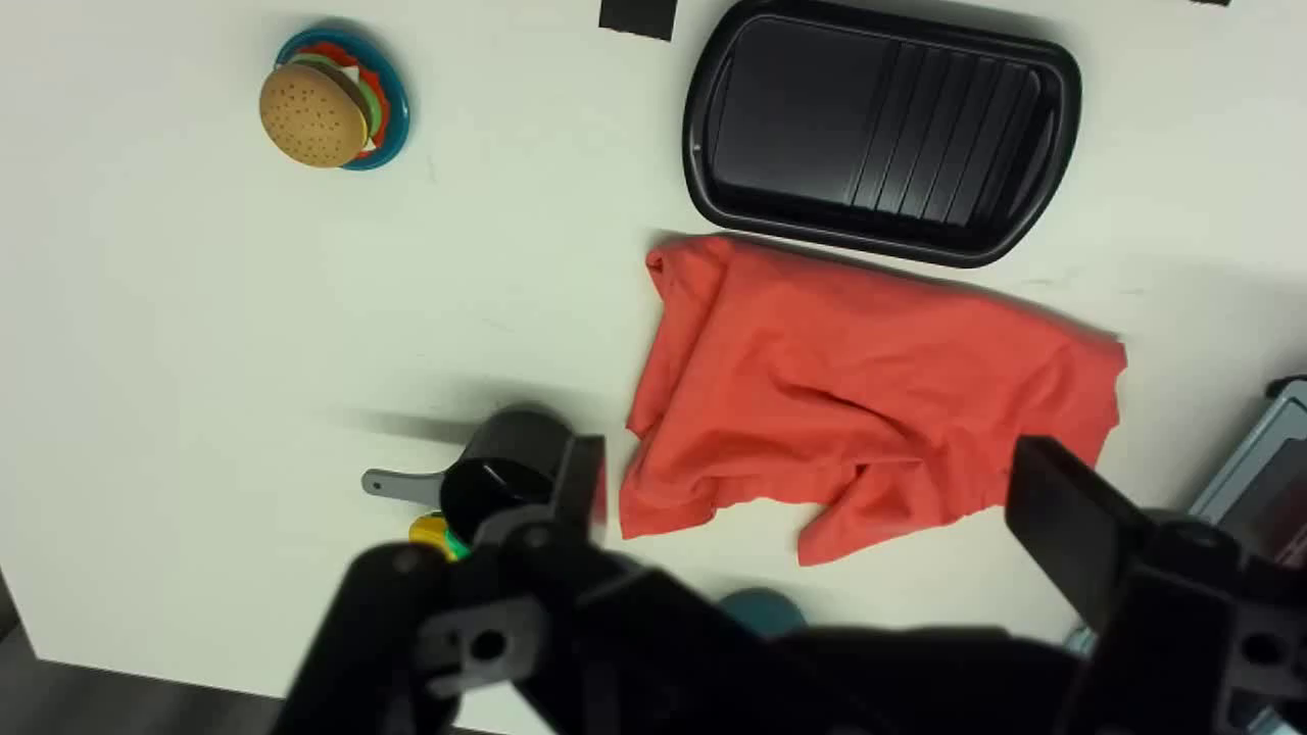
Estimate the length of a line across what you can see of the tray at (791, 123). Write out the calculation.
Physical size ≈ 25.9 cm
Opposite edges: (686, 97), (1066, 168)
Size in pixels = √((1066 - 686)² + (168 - 97)²) = 387 px
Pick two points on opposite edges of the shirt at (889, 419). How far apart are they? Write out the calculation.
Physical size ≈ 38.8 cm
Opposite edges: (638, 382), (1099, 451)
Size in pixels = √((1099 - 638)² + (451 - 382)²) = 466 px
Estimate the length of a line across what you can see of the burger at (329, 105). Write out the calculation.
Physical size ≈ 7.7 cm
Opposite edges: (291, 158), (360, 64)
Size in pixels = √((360 - 291)² + (158 - 64)²) = 117 px
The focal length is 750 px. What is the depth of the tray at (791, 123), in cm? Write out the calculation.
Depth = focal length × physical size / size in pixels = 750 × 25.9 / 387 = 50.2 cm
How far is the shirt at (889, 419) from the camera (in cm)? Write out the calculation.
Depth = focal length × physical size / size in pixels = 750 × 38.8 / 466 = 62.4 cm
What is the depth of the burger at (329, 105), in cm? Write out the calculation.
Depth = focal length × physical size / size in pixels = 750 × 7.7 / 117 = 49.4 cm
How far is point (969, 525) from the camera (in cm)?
70.3
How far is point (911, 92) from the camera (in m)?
0.50
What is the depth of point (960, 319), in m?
0.58
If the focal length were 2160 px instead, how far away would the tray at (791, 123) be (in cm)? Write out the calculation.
Depth = focal length × physical size / size in pixels = 2160 × 25.9 / 387 = 144.6 cm
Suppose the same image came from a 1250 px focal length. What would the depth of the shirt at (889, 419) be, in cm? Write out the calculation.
Depth = focal length × physical size / size in pixels = 1250 × 38.8 / 466 = 104.1 cm
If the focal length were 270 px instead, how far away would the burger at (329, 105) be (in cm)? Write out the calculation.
Depth = focal length × physical size / size in pixels = 270 × 7.7 / 117 = 17.8 cm
